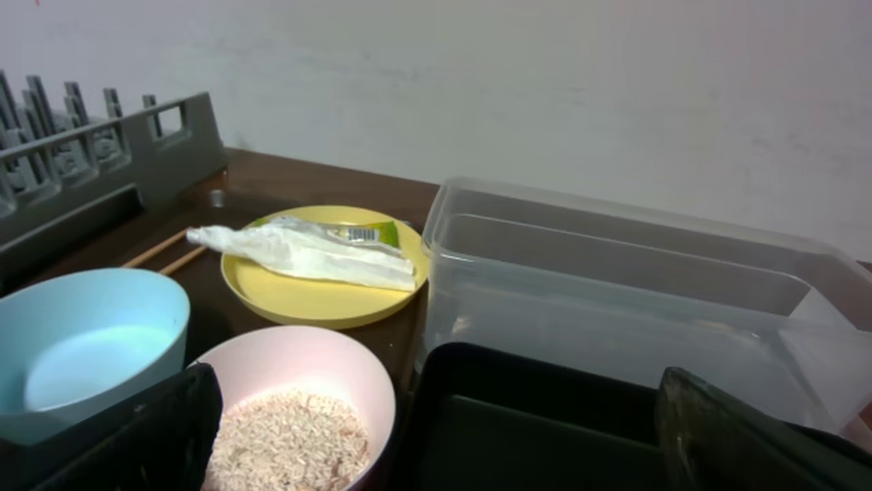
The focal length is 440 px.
How far ahead along the tool axis is the bowl at pixel (x=96, y=322) from the TCP (centimetres)? Roughly is fine. Reply in plain English. Approx. 18 centimetres.
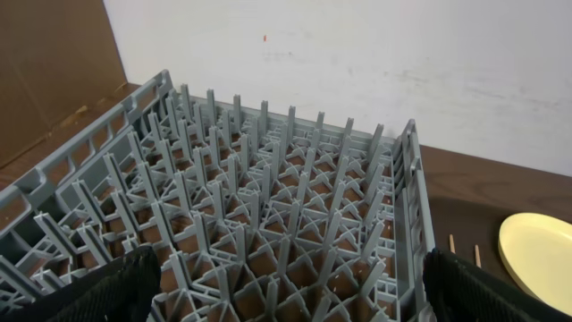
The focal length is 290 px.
How far ahead along the tool axis is the square grey plastic dish rack at pixel (x=273, y=201) from the TCP (centimetres)? Roughly is fine. Reply in plain English. Approx. 31 centimetres.
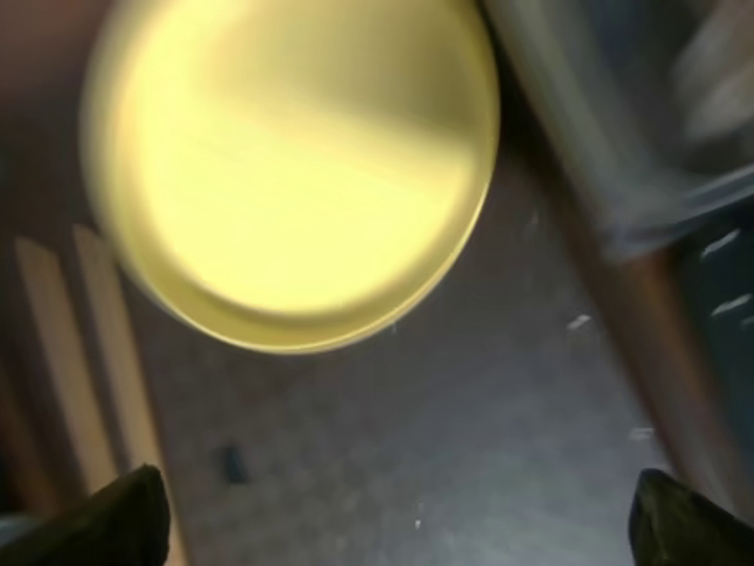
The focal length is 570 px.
How far ahead along the tool axis is the yellow plate at pixel (x=290, y=116) from the TCP (centimetres)? Roughly is fine. Reply in plain English. Approx. 21 centimetres.
